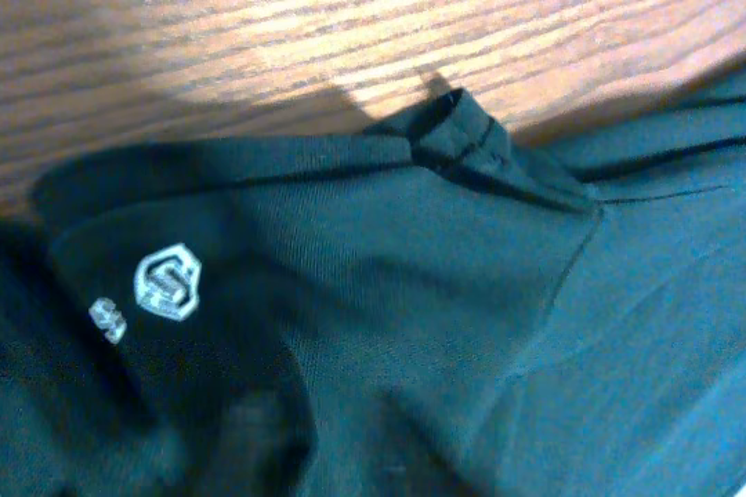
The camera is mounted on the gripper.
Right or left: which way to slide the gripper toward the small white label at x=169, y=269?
Left, that's it.
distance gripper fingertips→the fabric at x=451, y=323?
My estimate: 6.2cm.
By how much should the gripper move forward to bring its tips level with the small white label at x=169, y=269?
2.5cm ahead.
